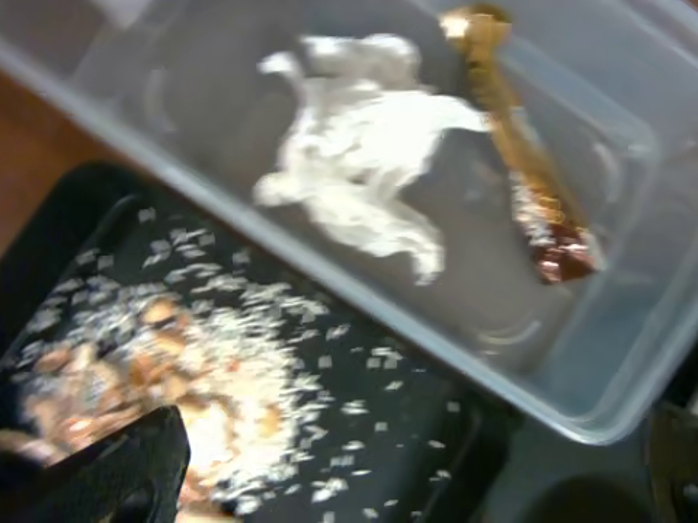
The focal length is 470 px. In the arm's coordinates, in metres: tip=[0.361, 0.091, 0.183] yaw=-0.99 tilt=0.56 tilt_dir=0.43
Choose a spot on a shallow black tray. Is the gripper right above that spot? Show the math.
Shallow black tray: at (85, 233)
Spot straight below the gripper: (386, 350)
Offset right in the picture ≈ -0.173 m
Offset up in the picture ≈ 0.064 m
Picture right, in the arm's axes = (cos(yaw), sin(yaw)) = (cos(-0.99), sin(-0.99)) = (0.549, -0.836)
Picture up, in the arm's axes = (-sin(yaw), cos(yaw)) = (0.836, 0.549)
Move = offset right × picture right + offset up × picture up = -0.173 × (0.549, -0.836) + 0.064 × (0.836, 0.549) = (-0.041, 0.180) m
New position = tip + move = (0.361, 0.091) + (-0.041, 0.180) = (0.320, 0.271) m
Distance to move = √((-0.041)² + 0.180²) = 0.185 m
Lined up (within 0.02 m)? 0.185 ≥ 0.02, so no
